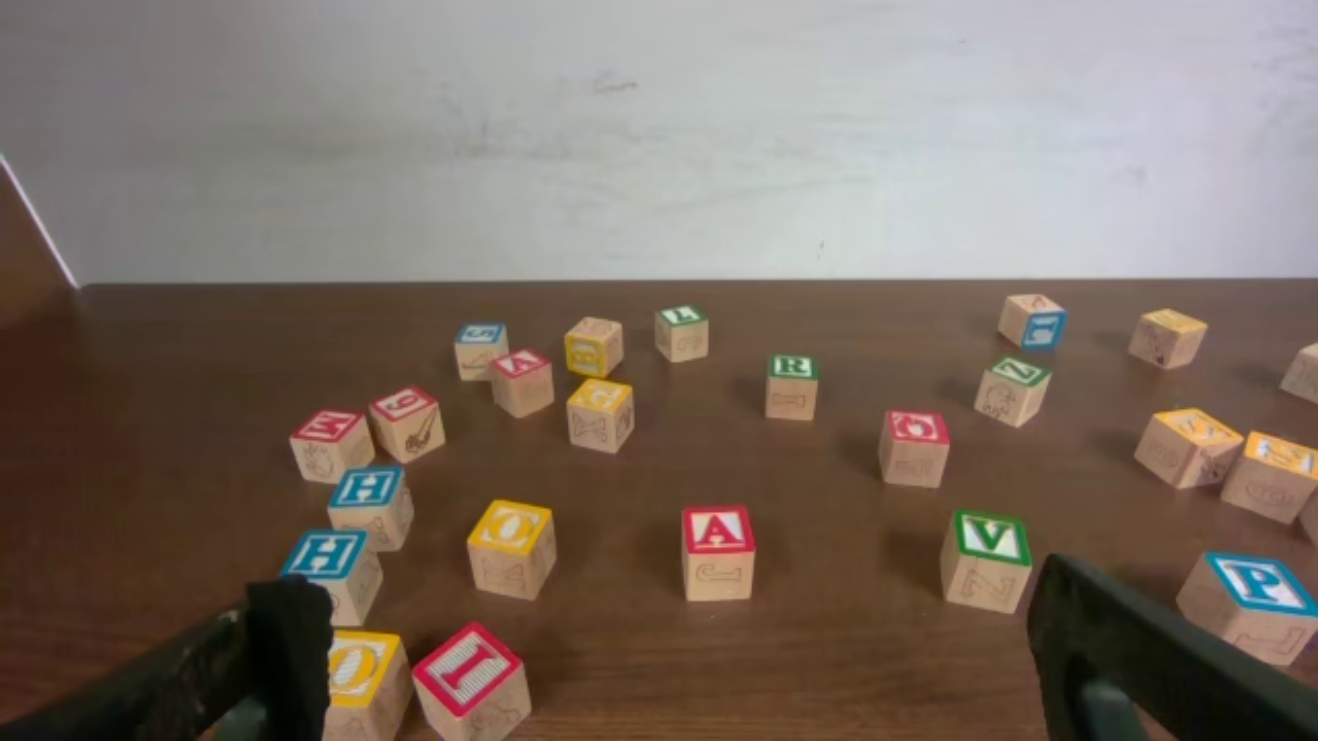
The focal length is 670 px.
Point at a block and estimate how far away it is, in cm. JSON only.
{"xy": [715, 525], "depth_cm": 30.5}
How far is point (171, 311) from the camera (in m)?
0.576
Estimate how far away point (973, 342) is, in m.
0.516
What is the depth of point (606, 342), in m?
0.464
